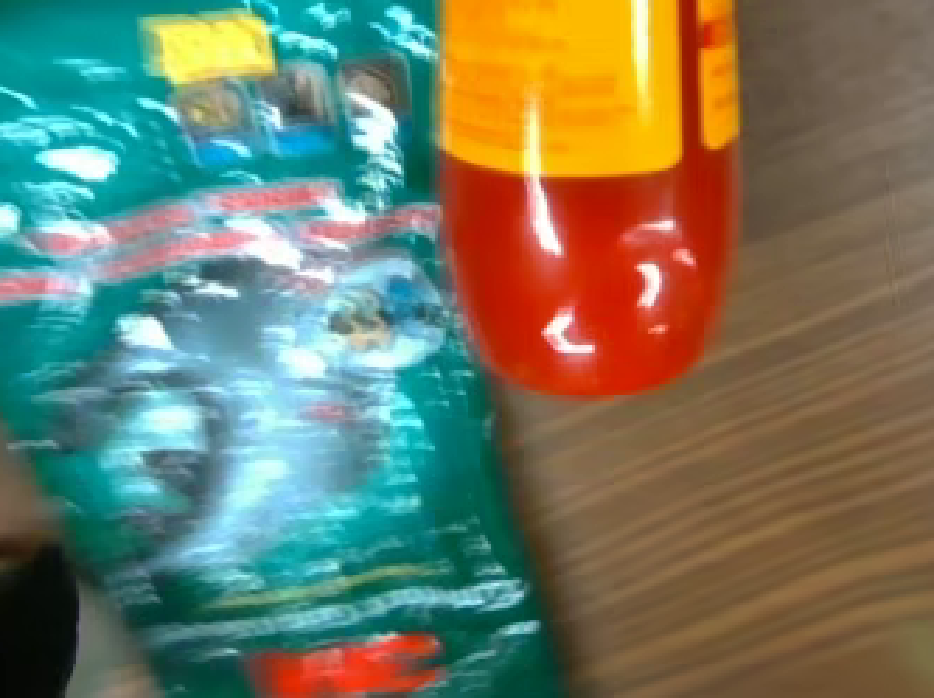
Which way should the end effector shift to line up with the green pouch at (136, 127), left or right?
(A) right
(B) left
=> (B) left
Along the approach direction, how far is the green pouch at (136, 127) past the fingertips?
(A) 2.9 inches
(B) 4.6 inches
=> (B) 4.6 inches
